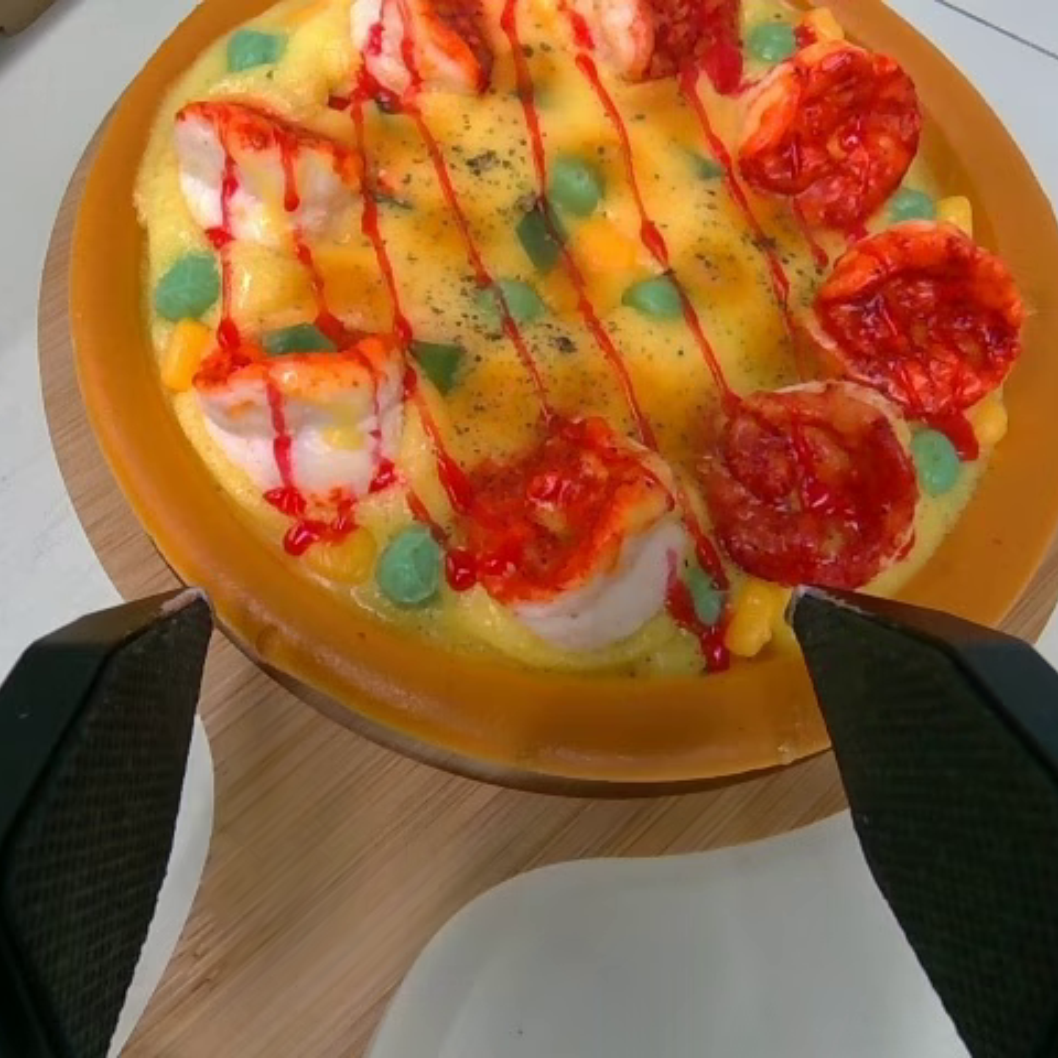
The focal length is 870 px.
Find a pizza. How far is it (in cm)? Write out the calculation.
Location: (571, 289)
Edges: (153, 337), (1019, 337)
Apparent span = 1019 - 153 = 866 px
Physical span: about 13.9 cm
Depth = focal length * physical span / apparent span = 870 * 13.9 / 866 = 14.0 cm
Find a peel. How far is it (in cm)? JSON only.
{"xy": [393, 880], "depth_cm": 12.9}
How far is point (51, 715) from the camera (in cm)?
6.6
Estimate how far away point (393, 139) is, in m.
0.150
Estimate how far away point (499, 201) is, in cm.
14.8
